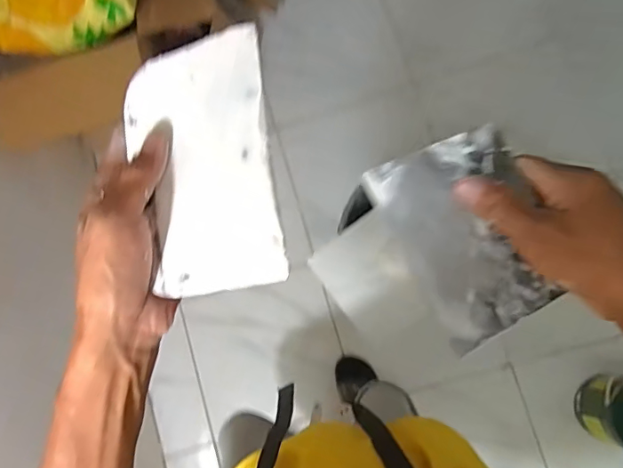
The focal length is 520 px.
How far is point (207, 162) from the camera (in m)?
0.300
